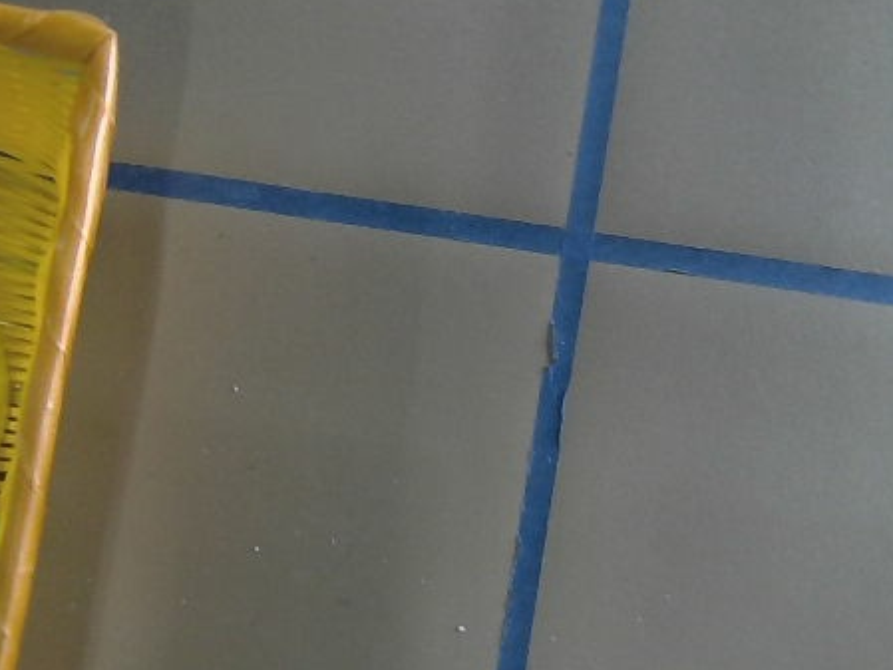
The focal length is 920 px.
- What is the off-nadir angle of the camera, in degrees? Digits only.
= 4
